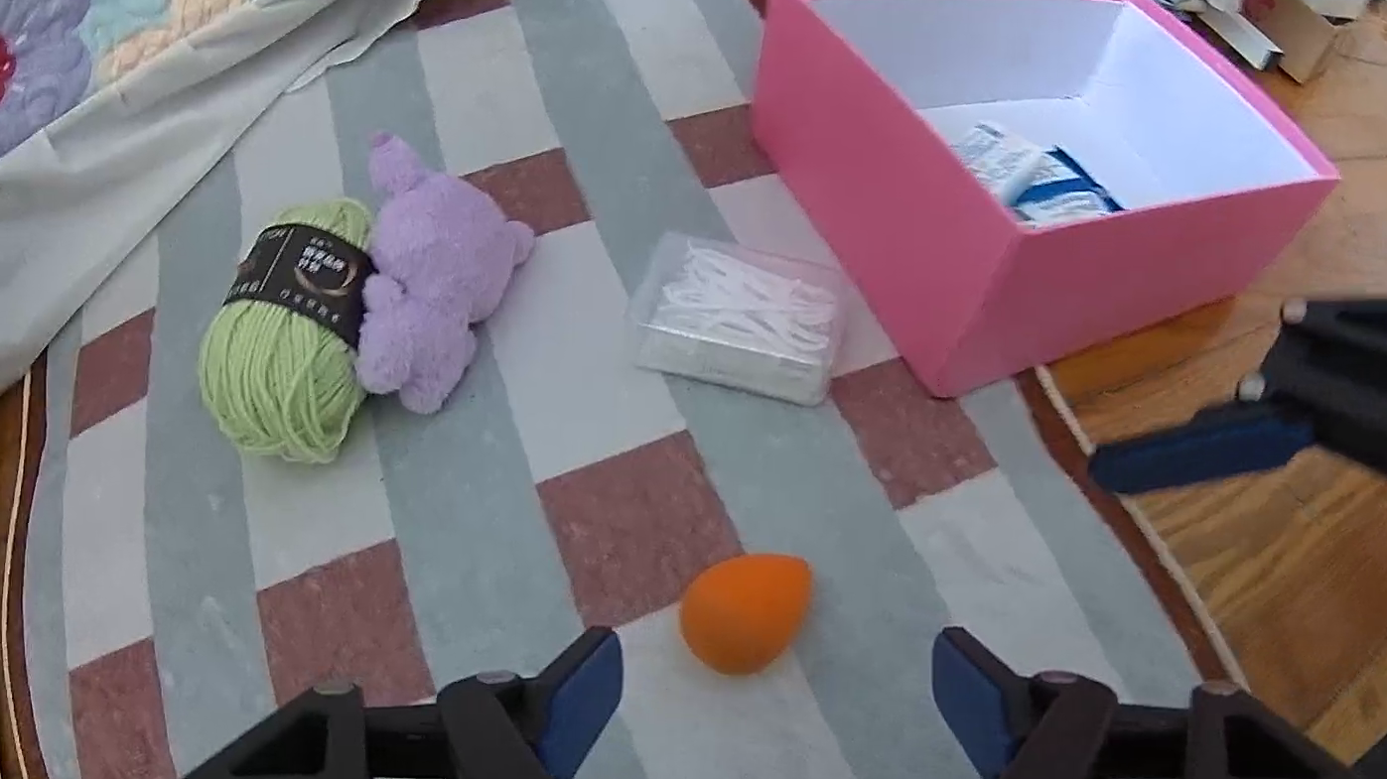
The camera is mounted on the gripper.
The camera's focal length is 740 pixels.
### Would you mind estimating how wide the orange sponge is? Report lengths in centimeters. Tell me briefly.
Around 4.5 cm across.

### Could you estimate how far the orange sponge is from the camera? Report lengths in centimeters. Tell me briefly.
24.6 cm or so.

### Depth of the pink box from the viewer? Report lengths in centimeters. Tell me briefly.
It's about 29.6 cm away.

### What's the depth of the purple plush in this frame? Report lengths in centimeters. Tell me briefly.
The purple plush sits about 27.5 cm away.

